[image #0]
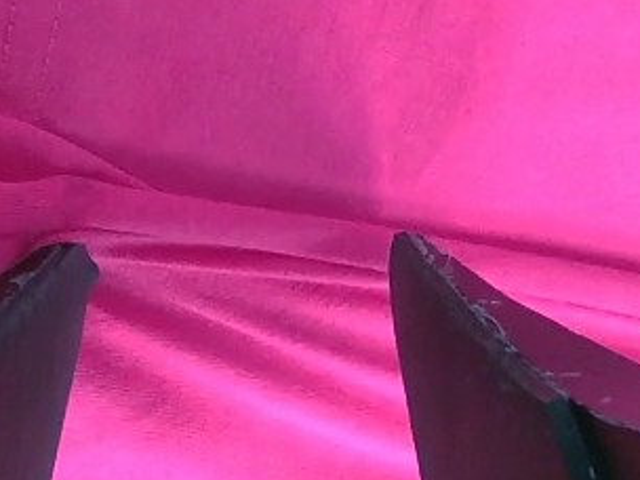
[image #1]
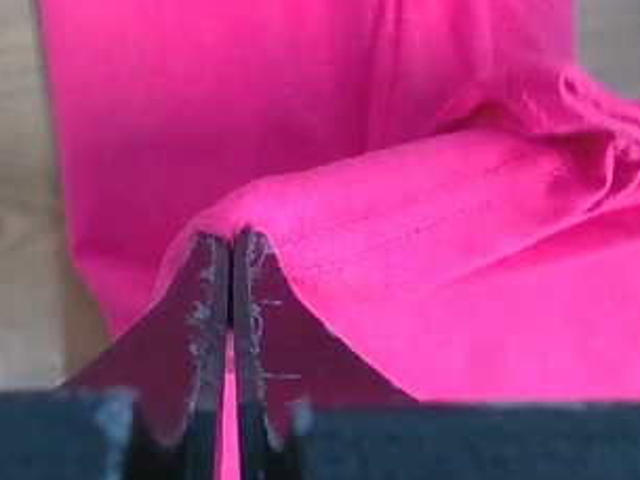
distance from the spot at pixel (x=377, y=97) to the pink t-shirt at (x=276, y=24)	44mm
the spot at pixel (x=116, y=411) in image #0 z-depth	164mm
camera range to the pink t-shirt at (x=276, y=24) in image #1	260mm
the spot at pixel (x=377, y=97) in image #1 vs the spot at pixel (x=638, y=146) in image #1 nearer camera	The spot at pixel (x=638, y=146) in image #1
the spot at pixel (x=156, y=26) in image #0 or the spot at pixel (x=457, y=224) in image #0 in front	The spot at pixel (x=156, y=26) in image #0
